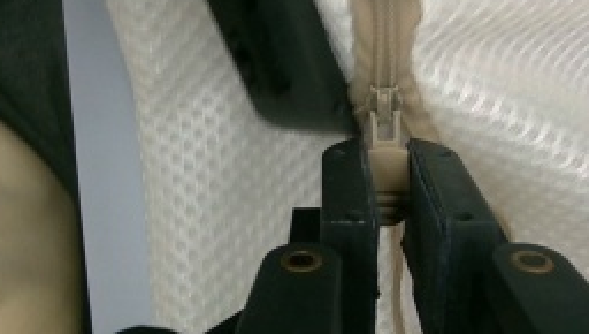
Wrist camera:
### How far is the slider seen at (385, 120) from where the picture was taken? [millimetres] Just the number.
95

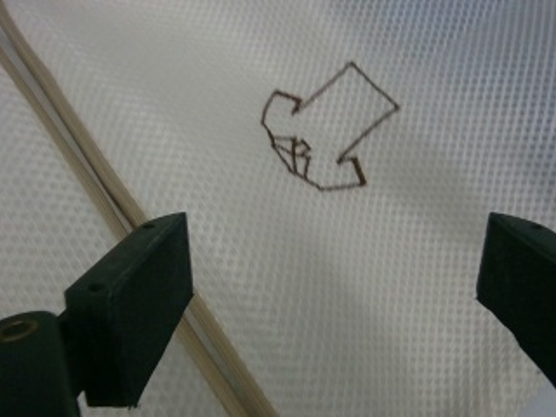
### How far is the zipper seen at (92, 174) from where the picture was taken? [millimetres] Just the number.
153

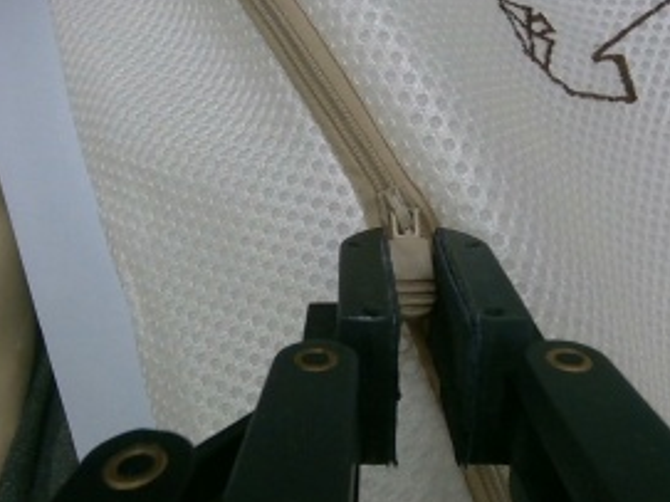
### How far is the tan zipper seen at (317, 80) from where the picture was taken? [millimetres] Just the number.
110

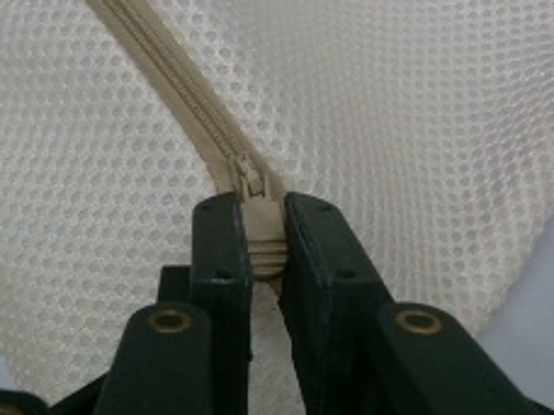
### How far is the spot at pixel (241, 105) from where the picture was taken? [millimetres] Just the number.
113

